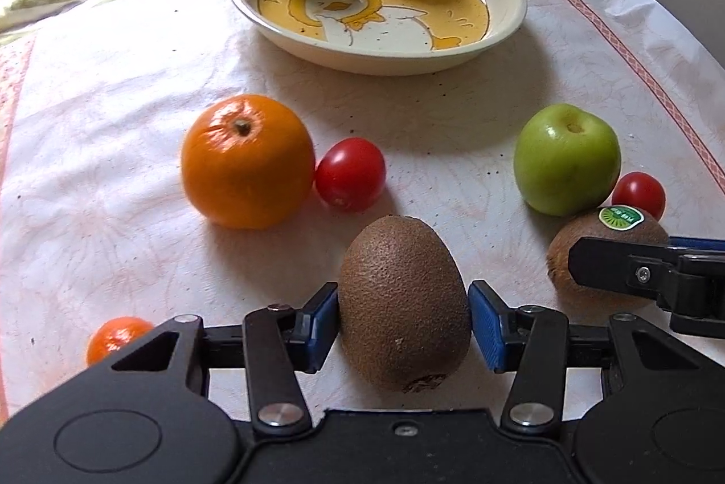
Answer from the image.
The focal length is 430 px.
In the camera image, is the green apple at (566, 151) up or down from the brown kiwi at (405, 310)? up
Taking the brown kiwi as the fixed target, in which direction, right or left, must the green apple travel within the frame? left
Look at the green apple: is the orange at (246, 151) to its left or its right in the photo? left
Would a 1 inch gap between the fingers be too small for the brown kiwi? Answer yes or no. yes
